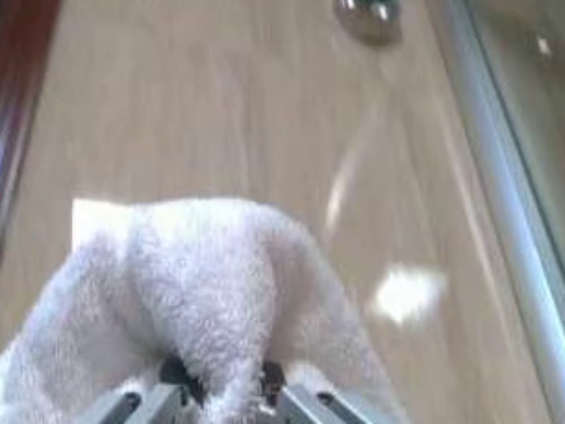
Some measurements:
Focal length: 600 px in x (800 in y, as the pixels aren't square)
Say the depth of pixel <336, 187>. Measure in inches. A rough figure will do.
27 inches.
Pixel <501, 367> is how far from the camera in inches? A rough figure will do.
25 inches.
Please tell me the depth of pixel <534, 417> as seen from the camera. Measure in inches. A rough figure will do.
24 inches.
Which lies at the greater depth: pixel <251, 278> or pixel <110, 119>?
Pixel <110, 119>.
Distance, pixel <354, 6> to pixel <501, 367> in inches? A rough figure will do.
15 inches.
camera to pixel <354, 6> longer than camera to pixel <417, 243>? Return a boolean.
True
